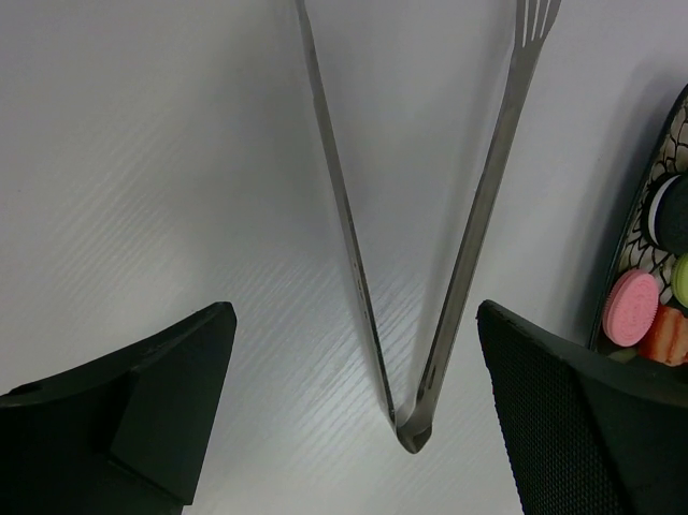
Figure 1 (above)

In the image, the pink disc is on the right.
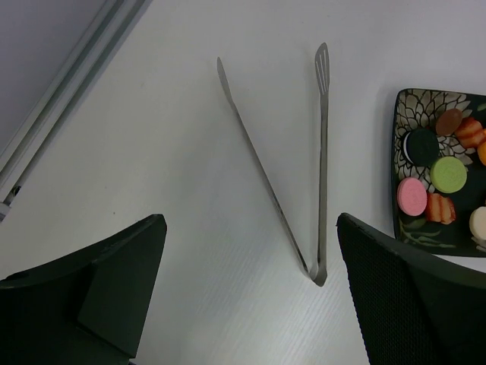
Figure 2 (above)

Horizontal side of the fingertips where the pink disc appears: right
